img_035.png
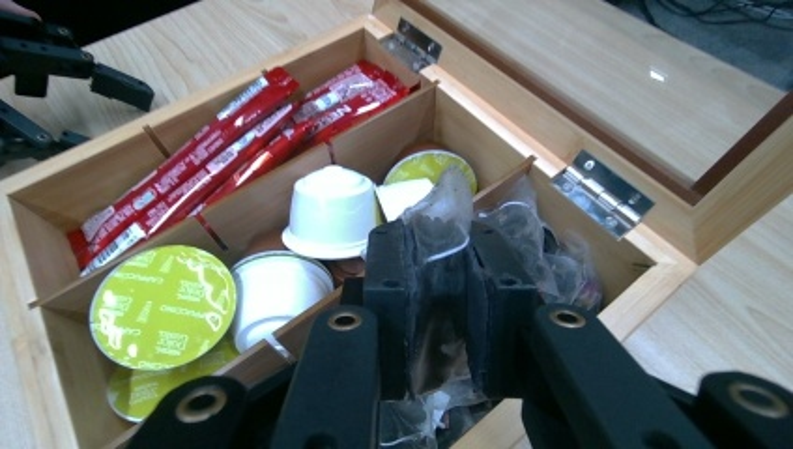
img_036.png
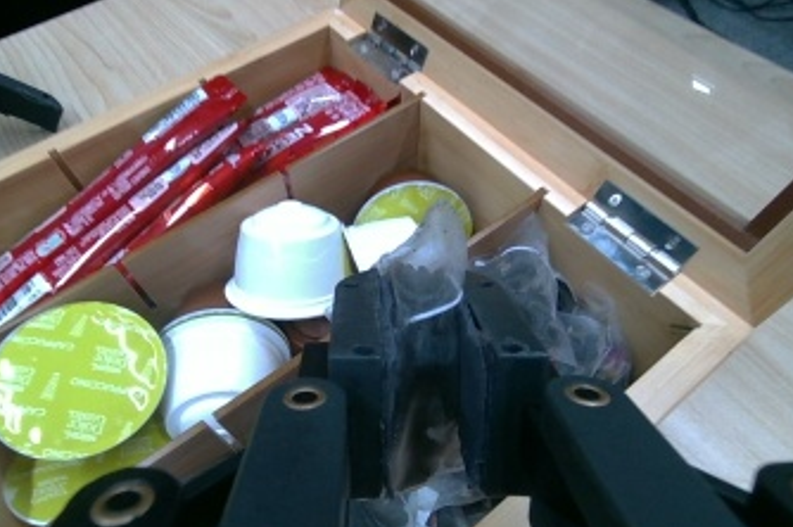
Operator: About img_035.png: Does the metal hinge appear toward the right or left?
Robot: right
